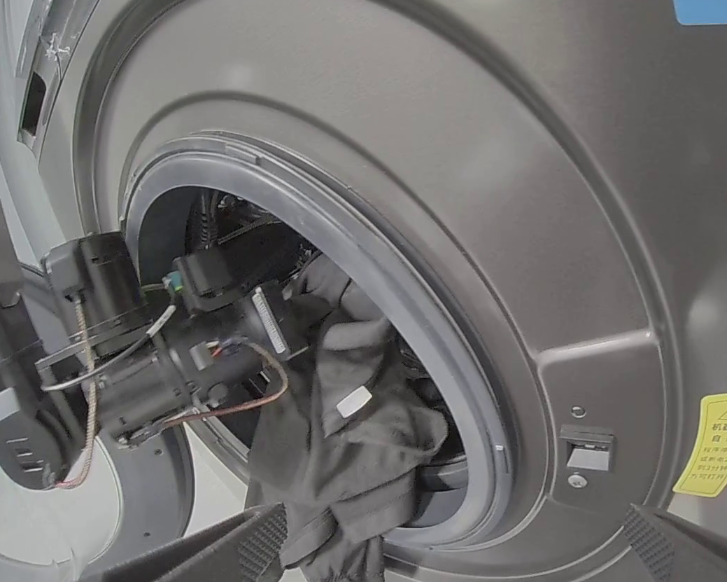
farther item, the surface at (385, 223) vs the surface at (156, 533):
The surface at (156, 533)
nearer to lens (the surface at (426, 494) / the surface at (177, 529)):
The surface at (426, 494)
lens-to-surface at (586, 445) distance:
11.4 cm
estimated depth of the surface at (476, 166):
9.4 cm
direct distance the surface at (476, 166)–the surface at (156, 533):
52.0 cm
the surface at (437, 283) observed depth:
12.3 cm
Euclidean the surface at (385, 223)–the surface at (177, 529):
47.3 cm
